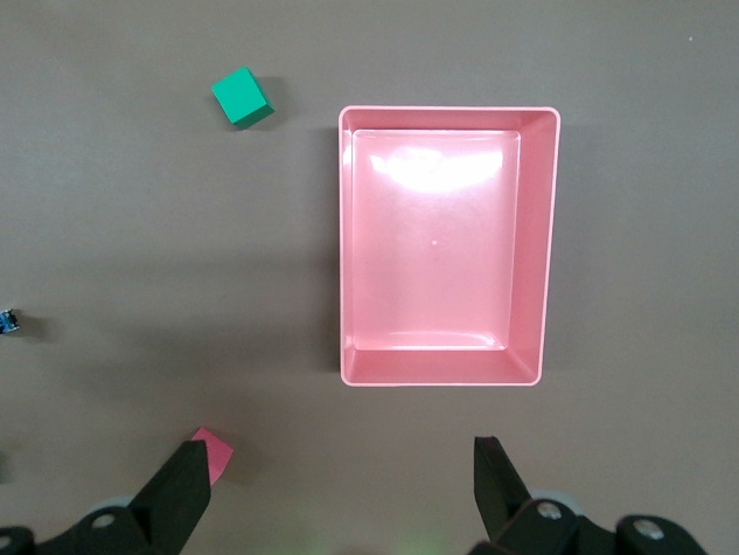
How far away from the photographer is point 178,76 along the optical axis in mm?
572

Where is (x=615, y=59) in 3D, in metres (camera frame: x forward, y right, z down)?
(0.564, 0.311, -0.276)

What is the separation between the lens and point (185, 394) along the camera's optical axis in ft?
2.144

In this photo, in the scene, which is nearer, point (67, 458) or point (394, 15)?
point (394, 15)

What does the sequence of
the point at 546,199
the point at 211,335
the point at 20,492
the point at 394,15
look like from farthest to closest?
the point at 20,492 → the point at 211,335 → the point at 394,15 → the point at 546,199

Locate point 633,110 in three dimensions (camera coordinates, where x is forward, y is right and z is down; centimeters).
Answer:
(57.6, 33.9, -21.5)

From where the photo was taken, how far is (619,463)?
0.671 m

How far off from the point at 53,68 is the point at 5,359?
40.8 centimetres

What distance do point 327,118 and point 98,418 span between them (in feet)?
1.787

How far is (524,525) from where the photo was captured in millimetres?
100

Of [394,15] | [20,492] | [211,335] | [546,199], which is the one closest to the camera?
[546,199]

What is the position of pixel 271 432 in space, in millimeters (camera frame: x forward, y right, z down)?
(664, -145, 229)

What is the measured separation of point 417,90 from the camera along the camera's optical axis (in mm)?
573

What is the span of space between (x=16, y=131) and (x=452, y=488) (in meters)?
0.781

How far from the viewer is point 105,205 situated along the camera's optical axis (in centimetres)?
60.3

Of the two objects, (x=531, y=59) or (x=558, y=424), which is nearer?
(x=531, y=59)

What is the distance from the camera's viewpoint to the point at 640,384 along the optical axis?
647 mm

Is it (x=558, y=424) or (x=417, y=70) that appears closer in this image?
(x=417, y=70)

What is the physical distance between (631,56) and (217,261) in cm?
59.7

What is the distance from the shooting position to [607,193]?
59.6 centimetres

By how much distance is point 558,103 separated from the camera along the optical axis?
1.886 ft

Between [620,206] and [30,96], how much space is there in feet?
2.564

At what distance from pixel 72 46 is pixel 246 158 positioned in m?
0.252
